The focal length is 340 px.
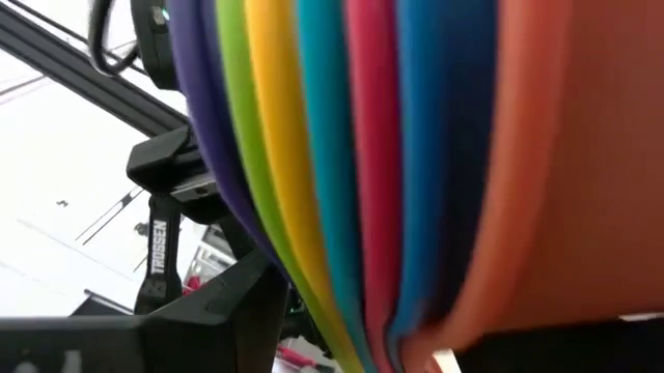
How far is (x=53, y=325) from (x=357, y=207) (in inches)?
1.55

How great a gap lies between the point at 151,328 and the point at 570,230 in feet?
0.174

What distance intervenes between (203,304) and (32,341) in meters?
0.029

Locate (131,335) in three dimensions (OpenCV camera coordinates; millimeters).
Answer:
(-20, 15, 34)

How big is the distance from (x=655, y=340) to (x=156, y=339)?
2.32 inches

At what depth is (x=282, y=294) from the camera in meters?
0.092

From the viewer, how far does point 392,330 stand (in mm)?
67

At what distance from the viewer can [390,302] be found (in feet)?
0.203

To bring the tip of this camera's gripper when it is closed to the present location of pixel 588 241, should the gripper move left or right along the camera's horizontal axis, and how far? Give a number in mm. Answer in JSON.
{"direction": "right", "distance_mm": 24}

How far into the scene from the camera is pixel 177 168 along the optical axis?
0.158 m

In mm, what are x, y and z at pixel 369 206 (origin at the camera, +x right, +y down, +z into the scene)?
(6, 3, 52)

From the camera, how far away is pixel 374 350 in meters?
0.074

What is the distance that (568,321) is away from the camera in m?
0.054

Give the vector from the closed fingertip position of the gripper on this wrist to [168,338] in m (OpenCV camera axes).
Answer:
(-0.029, -0.001, -0.070)

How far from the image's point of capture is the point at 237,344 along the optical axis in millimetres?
61

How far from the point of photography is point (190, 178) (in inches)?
6.33

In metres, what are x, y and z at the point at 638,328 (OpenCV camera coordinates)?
(0.040, 0.018, 0.043)

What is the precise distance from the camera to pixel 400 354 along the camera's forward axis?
0.074 meters

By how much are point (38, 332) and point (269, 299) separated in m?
0.051
